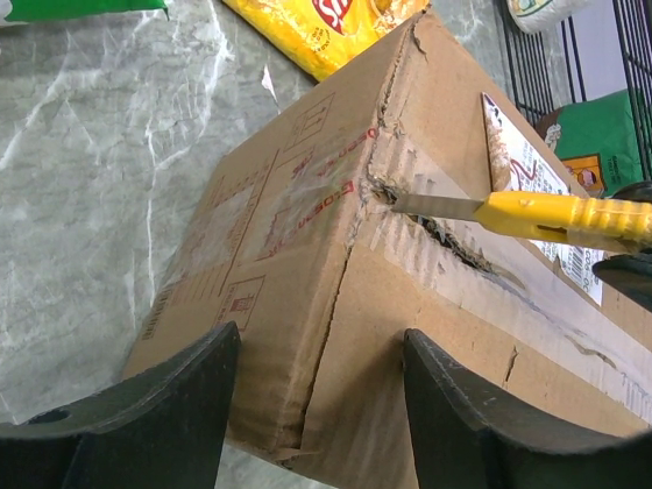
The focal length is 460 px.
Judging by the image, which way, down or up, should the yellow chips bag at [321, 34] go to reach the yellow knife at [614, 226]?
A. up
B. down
B
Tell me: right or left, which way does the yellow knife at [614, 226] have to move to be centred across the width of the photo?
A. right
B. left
B
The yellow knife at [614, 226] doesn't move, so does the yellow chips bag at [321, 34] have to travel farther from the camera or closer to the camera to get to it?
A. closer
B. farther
A
